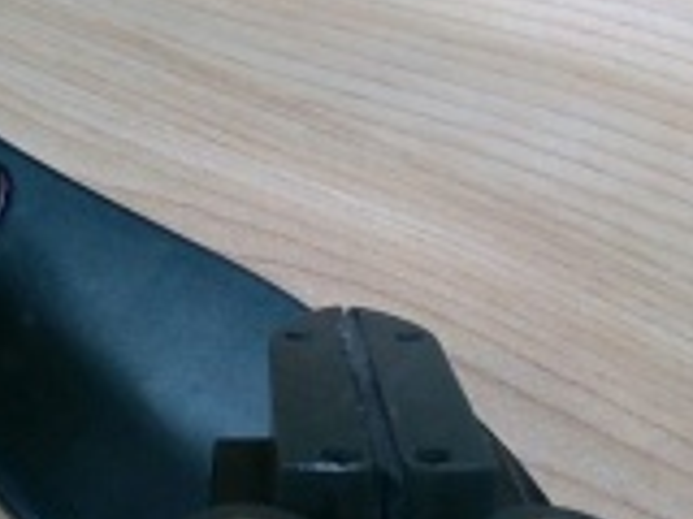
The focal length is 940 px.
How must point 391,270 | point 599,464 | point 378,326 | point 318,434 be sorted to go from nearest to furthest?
point 318,434 < point 378,326 < point 599,464 < point 391,270

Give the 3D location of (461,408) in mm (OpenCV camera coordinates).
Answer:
(8, 11, 69)

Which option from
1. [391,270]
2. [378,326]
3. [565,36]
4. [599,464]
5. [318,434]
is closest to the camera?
[318,434]

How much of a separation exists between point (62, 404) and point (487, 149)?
8.5cm

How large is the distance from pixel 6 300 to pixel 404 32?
96 millimetres

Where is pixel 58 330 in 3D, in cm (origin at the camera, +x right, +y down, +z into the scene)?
(-4.1, 1.0, 12.9)

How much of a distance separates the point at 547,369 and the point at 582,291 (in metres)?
0.015

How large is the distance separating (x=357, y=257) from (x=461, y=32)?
0.059 m

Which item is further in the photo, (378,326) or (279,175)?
(279,175)

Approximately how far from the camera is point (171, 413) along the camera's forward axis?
0.112m

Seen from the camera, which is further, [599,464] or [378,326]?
[599,464]

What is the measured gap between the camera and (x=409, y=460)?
0.061 m

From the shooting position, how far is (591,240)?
0.495 feet

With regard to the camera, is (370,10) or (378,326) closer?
(378,326)

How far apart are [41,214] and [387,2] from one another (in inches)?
3.46

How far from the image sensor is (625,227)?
5.98 inches

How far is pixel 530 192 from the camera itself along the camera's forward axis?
158mm

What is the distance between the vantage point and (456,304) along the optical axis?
14.5 cm

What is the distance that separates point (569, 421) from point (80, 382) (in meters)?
0.067

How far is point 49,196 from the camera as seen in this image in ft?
0.483

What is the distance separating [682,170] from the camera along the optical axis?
15.8 cm

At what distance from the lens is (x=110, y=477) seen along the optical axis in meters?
0.113

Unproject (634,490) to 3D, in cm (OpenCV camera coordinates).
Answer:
(3.7, 3.0, 12.3)
